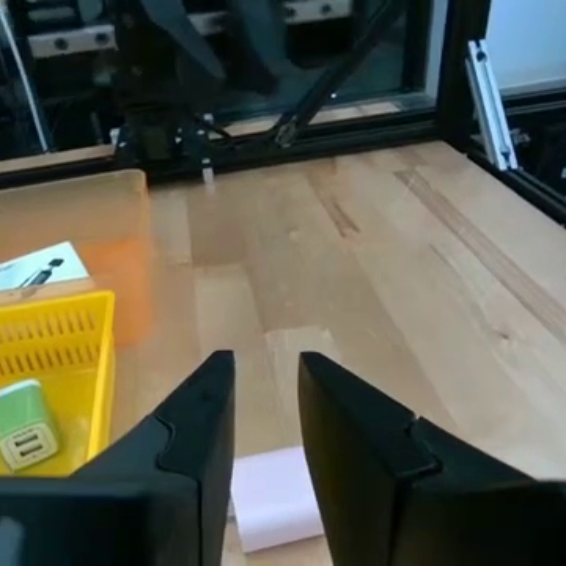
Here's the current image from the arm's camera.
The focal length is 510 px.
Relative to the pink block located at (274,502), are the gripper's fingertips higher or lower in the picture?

Higher

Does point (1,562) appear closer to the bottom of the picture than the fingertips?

Yes

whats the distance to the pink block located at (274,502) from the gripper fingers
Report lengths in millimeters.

About 142mm

